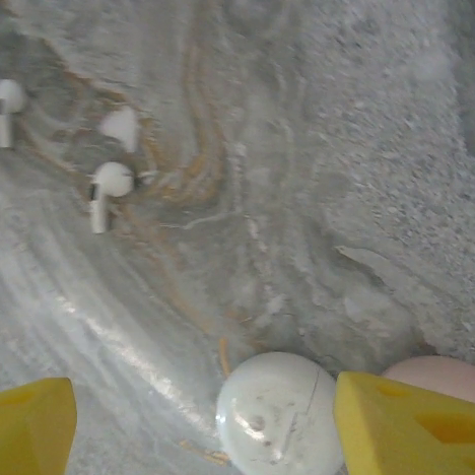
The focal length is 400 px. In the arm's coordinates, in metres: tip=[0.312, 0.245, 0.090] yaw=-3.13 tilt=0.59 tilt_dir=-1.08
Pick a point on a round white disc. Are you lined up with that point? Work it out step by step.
Round white disc: at (276, 428)
Spot straight below the gripper: (256, 341)
Gap right in the picture ≈ 0.009 m
Gap up in the picture ≈ -0.027 m
Picture right, in the arm's axes = (cos(yaw), sin(yaw)) = (cos(-3.13), sin(-3.13)) = (-1.000, -0.012)
Picture up, in the arm's axes = (-sin(yaw), cos(yaw)) = (0.012, -1.000)
Move = gap right * picture right + gap up * picture up = 0.009 * (-1.000, -0.012) + (-0.027) * (0.012, -1.000) = (-0.009, 0.027) m
Goal = tip + move = (0.312, 0.245) + (-0.009, 0.027) = (0.303, 0.272) m
Distance to move = sqrt((-0.009)^2 + 0.027^2) = 0.028 m
Lined up (within 0.02 m)? 0.028 >= 0.02, so no
